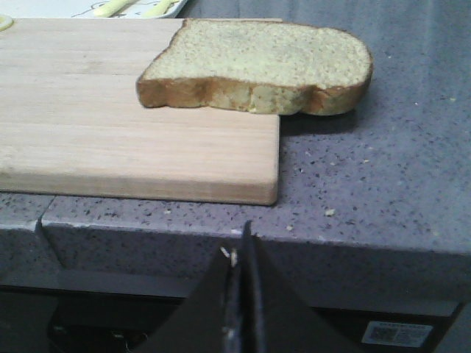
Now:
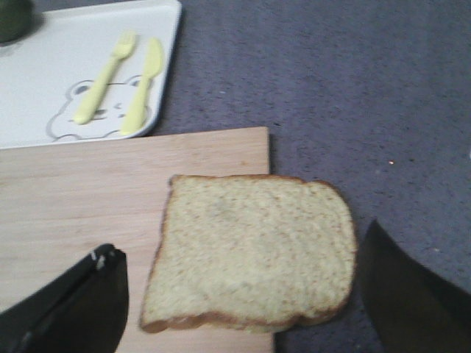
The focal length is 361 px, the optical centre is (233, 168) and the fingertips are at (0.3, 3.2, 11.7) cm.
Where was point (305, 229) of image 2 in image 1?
[319, 48]
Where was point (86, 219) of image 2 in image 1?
[94, 51]
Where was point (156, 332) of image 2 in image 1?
[154, 108]
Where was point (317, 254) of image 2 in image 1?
[331, 60]
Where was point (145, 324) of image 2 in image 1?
[144, 80]
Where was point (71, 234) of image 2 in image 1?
[77, 57]
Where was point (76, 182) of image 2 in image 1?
[89, 34]
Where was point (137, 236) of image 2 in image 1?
[143, 61]
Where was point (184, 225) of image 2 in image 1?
[195, 40]
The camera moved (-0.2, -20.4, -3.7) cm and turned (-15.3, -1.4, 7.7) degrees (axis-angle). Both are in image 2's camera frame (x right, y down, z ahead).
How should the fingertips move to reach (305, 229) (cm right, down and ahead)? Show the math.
Same point in image 1: (319, 48)
Lens distortion: small
Corrected for the turn = (319, 48) rotated by (15.3, 1.4, -7.7) degrees = (315, -87)
Disparity in y = -87 − 229 = -316 px
Pixels from centre = -87 − 168 = -255 px
Depth = (focal length × move down − pixels from centre × move ahead) / disparity = (361 × (-20.4) − (-255) × (-3.7)) / (-316) = (-7364.4 − 943.5) / (-316) = -8307.9 / (-316) = 26.3 cm
Right of the camera = (x − centre x) × depth / focal length = (305 − 233) × 26.3 / 361 = 5.2 cm
Down from the camera = (y − centre y) × depth / focal length = (229 − 168) × 26.3 / 361 = 4.4 cm
Offset = (right, down, depth) − fingertips = (5.2, 4.4, 26.3) − (0.3, 3.2, 11.7) = (4.9, 1.2, 14.6) cm
Would closing now pinch that exact spot? no
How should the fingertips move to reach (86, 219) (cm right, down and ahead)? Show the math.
Same point in image 1: (94, 51)
Lens distortion: small
Corrected for the turn = (94, 51) rotated by (15.3, 1.4, -7.7) degrees = (64, -43)
Disparity in y = -43 − 219 = -262 px
Pixels from centre = -43 − 168 = -211 px
Depth = (focal length × move down − pixels from centre × move ahead) / disparity = (361 × (-20.4) − (-211) × (-3.7)) / (-262) = (-7364.4 − 780.7) / (-262) = -8145.1 / (-262) = 31.1 cm
Right of the camera ≈ -12.5 cm
Down from the camera ≈ 4.4 cm
Offset = (right, down, depth) − fingertips = (-12.5, 4.4, 31.1) − (0.3, 3.2, 11.7) = (-12.8, 1.2, 19.4) cm
Would closing now pinch that exact spot? no
